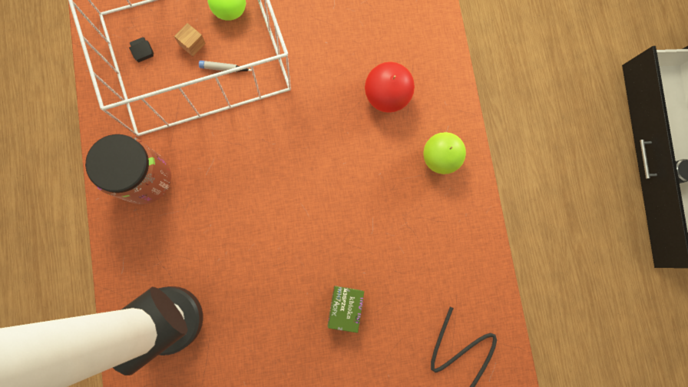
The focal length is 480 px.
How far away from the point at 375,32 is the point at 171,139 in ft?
1.287

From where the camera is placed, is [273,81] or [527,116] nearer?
[273,81]

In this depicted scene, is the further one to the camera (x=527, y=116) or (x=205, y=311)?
(x=527, y=116)

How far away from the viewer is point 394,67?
75.3cm

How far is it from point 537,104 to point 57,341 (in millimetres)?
1627

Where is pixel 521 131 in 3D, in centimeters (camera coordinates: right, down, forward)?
(61.1, -21.2, 164.0)

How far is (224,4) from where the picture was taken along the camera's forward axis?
2.514ft

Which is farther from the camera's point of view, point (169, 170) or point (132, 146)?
point (169, 170)

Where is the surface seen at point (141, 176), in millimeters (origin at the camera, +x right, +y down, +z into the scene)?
(-277, -23, 654)

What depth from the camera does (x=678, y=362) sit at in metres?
1.564

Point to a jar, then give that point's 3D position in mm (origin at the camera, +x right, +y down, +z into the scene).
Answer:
[127,169], at (-295, -33, 652)

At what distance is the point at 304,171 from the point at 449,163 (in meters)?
0.235

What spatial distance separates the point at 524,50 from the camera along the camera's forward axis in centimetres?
168.6

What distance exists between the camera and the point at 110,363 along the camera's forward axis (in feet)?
1.515

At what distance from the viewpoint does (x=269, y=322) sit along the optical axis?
749 mm

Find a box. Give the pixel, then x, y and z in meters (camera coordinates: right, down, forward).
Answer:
[345,309], at (0.003, 0.177, 0.730)

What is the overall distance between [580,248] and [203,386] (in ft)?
4.365

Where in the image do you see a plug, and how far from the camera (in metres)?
[141, 49], 0.786 metres

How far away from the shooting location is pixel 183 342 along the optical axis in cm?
70.2

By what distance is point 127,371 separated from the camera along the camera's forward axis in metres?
0.583
